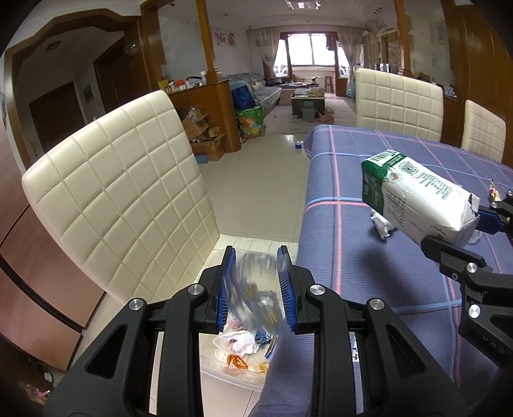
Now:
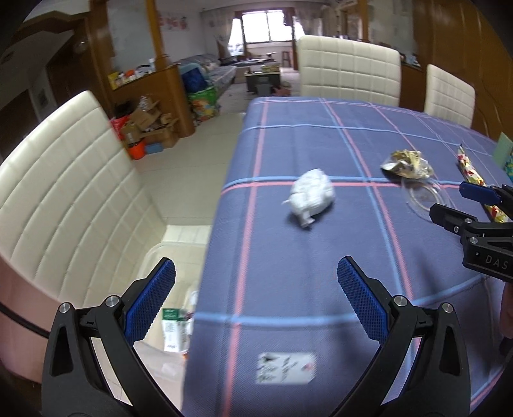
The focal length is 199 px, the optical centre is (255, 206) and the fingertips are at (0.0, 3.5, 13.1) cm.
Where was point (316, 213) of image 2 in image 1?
[390, 230]
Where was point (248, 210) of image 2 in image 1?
[337, 223]
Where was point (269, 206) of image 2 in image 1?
[352, 221]
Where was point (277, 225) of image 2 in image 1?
[360, 237]
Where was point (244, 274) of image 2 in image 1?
[340, 273]
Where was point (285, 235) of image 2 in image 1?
[368, 245]
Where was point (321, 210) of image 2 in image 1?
[393, 228]
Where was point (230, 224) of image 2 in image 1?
[323, 233]
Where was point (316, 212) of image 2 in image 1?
[390, 229]
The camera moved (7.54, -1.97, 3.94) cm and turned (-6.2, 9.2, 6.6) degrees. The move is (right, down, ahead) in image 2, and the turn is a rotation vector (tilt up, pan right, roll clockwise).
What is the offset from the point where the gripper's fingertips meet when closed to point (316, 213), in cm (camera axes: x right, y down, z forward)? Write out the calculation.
Match in image 1: (390, 230)
Lens distortion: too large to triangulate
Depth by eye ≈ 19.7 cm
Right of the camera ≈ 6.2 cm
Down from the camera ≈ 0.8 cm
Offset = (right, down, depth) − fingertips = (6.2, 0.8, 19.7) − (0.0, 3.5, 13.1) = (6.2, -2.7, 6.6) cm
Between the fingers? no
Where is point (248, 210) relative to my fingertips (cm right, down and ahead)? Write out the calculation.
Match in image 1: (337, 223)
Lens distortion: too large to triangulate
Depth by eye ≈ 22.2 cm
Right of the camera = (x − centre x) × depth / focal length = (248 − 255) × 22.2 / 199 = -0.8 cm
Down from the camera = (y − centre y) × depth / focal length = (210 − 206) × 22.2 / 199 = 0.4 cm
Offset = (right, down, depth) − fingertips = (-0.8, 0.4, 22.2) − (0.0, 3.5, 13.1) = (-0.8, -3.1, 9.1) cm
Between the fingers? no
